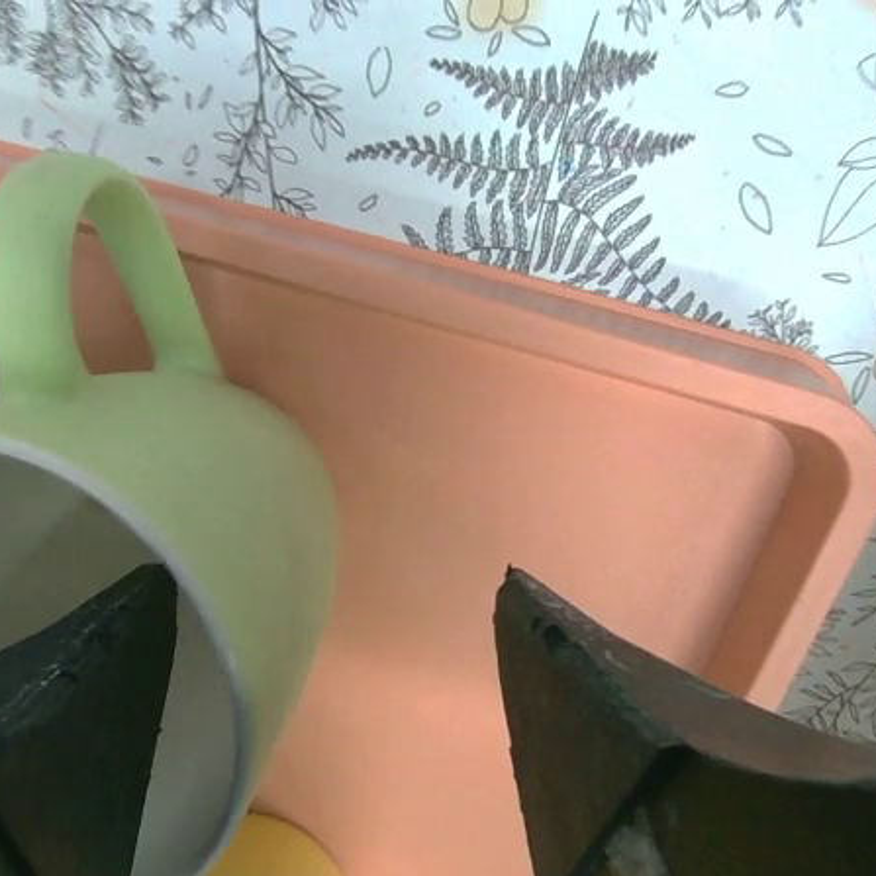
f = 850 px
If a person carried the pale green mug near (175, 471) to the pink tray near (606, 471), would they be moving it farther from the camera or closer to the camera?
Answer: farther
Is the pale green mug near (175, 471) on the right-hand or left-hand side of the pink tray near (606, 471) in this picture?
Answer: left
